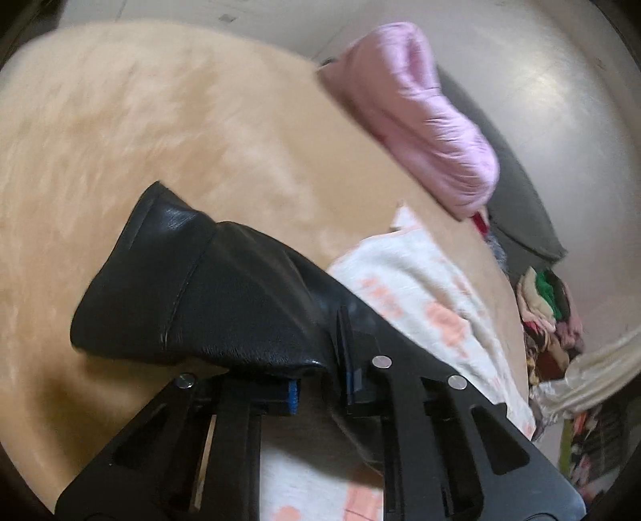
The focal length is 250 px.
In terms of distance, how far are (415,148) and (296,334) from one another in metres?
0.89

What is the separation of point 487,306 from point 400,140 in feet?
2.22

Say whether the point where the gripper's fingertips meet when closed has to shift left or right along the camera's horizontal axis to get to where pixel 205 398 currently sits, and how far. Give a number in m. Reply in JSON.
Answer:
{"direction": "left", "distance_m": 0.037}

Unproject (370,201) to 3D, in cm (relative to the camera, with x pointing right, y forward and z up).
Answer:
(9.4, 46.1, 10.3)

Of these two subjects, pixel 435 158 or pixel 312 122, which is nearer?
pixel 312 122

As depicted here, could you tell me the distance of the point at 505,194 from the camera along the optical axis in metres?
1.56

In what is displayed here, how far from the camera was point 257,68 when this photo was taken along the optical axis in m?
0.51

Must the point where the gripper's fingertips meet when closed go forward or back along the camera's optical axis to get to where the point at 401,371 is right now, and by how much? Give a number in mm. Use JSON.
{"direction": "back", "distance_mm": 58}

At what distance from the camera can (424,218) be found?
64.9 cm

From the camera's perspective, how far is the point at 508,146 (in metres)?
1.49

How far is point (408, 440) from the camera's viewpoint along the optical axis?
4.5 centimetres

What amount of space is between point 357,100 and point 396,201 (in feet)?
1.68

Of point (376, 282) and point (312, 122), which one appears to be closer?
point (376, 282)

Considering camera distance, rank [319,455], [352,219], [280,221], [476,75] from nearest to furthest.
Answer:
[319,455] < [280,221] < [352,219] < [476,75]

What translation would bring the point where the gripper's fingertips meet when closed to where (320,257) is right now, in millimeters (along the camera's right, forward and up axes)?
(-1, 153, 31)

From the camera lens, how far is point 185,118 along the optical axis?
25.2cm

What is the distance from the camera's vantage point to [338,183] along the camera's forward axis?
41.6 cm

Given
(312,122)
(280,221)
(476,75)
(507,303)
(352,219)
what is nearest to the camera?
(280,221)

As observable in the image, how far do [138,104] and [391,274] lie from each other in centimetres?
44.3

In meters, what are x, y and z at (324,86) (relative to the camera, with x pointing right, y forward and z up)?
(0.010, 0.795, 0.659)

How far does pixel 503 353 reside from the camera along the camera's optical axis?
644mm

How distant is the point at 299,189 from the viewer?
330 mm

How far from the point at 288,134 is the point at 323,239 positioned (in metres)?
0.23

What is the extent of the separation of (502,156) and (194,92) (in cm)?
216.6

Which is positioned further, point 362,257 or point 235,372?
point 362,257

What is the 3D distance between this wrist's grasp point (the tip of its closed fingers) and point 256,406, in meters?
0.07

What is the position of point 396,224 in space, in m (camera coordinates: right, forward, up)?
(0.144, 0.458, 0.059)
